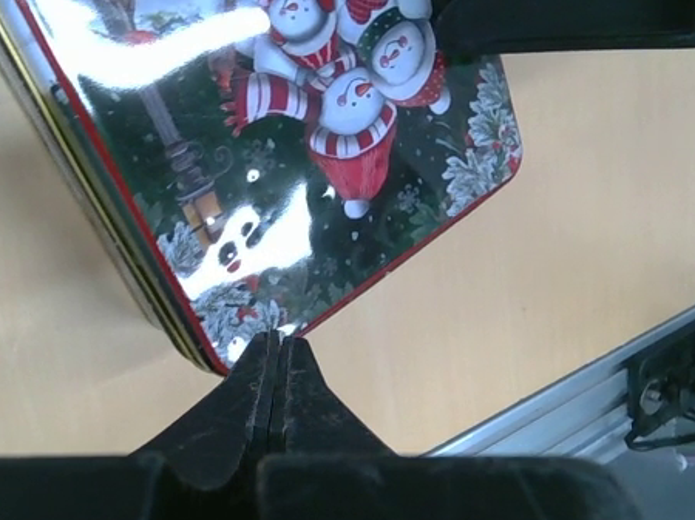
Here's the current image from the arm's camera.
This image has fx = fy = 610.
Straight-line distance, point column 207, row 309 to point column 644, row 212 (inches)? Roughly 14.1 in
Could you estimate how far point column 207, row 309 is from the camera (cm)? Roughly 19.1 cm
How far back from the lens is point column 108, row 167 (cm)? Roughly 16.6 cm
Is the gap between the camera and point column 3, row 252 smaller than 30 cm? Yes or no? Yes
